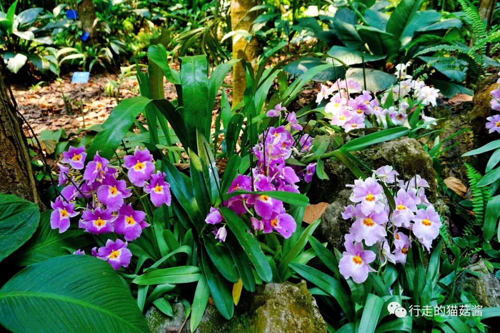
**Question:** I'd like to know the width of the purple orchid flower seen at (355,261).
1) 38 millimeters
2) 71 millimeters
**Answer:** 2

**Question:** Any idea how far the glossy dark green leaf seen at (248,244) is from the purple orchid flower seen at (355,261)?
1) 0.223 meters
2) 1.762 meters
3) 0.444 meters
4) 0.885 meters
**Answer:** 1

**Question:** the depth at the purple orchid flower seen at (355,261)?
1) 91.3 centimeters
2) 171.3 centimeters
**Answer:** 1

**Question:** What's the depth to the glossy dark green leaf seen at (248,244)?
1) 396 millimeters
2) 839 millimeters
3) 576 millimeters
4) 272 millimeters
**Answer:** 2

